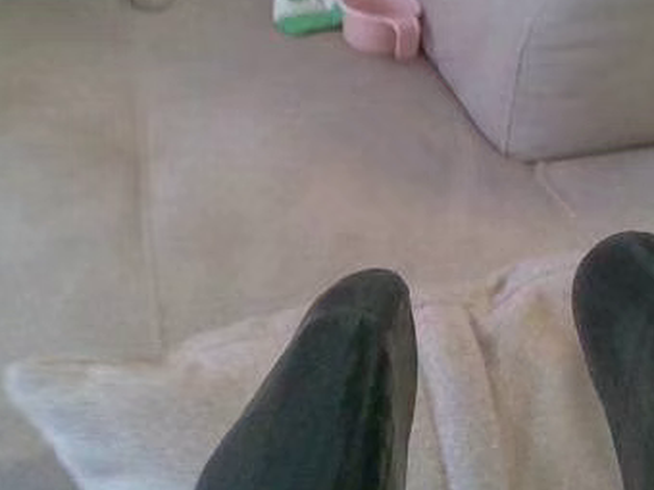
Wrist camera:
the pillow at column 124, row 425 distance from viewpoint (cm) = 23.7
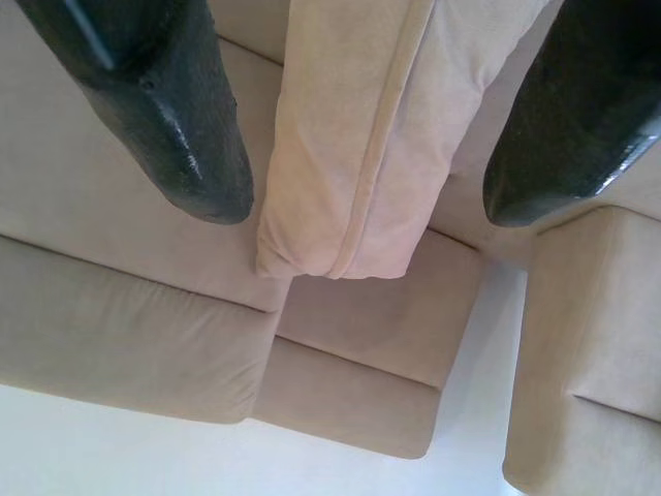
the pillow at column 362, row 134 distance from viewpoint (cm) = 48.1
